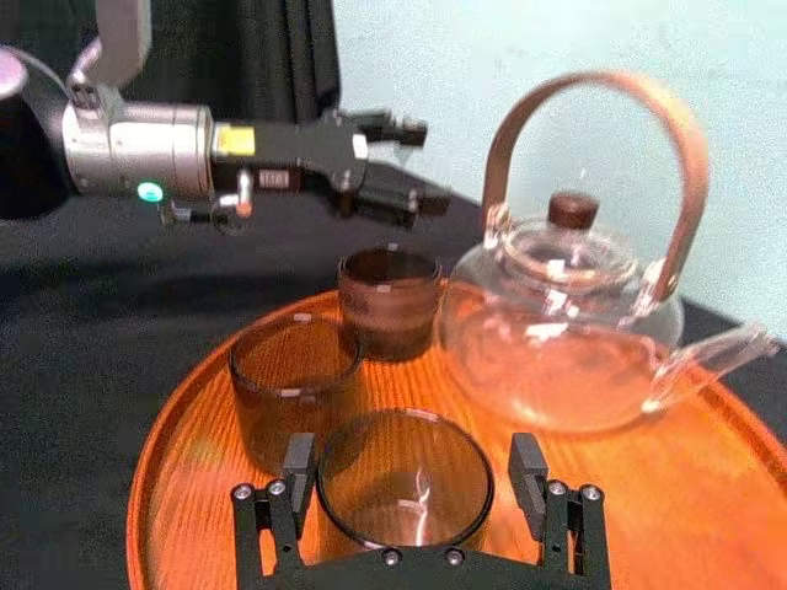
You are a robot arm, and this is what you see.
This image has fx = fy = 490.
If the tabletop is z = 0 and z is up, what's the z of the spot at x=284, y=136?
14.1 centimetres
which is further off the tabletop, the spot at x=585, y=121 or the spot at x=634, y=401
the spot at x=585, y=121
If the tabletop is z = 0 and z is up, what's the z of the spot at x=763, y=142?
13.6 centimetres
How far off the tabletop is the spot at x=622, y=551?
0.0 centimetres
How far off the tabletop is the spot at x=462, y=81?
14.6 centimetres
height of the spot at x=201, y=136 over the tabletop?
14.6 centimetres
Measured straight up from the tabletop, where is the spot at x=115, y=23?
20.4 centimetres
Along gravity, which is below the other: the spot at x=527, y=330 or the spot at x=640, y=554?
the spot at x=640, y=554
